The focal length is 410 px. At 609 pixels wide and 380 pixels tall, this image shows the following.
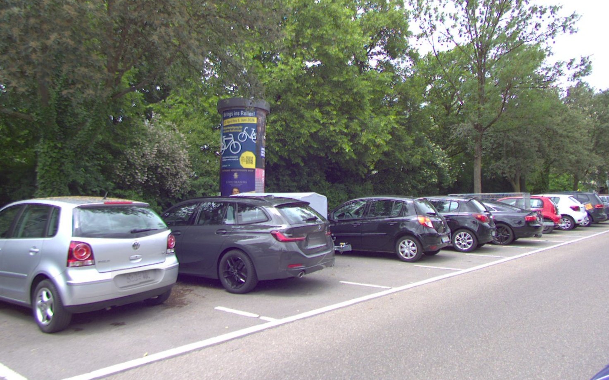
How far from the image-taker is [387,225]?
31.8ft

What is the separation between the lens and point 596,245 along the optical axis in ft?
40.5

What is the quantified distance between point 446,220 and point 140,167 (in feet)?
35.5

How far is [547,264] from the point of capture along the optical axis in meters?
9.02

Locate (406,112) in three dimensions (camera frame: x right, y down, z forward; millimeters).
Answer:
(7458, -5493, 30963)

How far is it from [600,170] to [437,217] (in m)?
32.6

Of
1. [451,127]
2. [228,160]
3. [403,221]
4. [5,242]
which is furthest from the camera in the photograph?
[451,127]

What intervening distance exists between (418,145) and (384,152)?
4.99 metres

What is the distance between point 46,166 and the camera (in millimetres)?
8208

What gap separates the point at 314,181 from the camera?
71.9 feet

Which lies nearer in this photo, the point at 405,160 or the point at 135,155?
the point at 135,155

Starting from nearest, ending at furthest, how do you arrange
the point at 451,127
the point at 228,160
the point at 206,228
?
the point at 206,228
the point at 228,160
the point at 451,127

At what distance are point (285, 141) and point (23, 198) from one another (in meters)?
14.7

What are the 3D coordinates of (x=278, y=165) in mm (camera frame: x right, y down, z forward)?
(-1352, -1240, 21090)

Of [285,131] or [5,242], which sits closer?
[5,242]

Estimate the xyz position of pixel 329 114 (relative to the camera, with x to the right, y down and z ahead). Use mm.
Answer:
(1172, -3459, 19626)

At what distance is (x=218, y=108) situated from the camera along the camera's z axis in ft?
40.0

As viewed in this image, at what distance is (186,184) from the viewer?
643 inches

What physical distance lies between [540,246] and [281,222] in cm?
936

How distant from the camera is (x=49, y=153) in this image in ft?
27.1

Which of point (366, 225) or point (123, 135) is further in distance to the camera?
point (123, 135)

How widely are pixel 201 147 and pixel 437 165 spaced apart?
699 inches

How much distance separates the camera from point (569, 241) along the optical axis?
13.5 metres
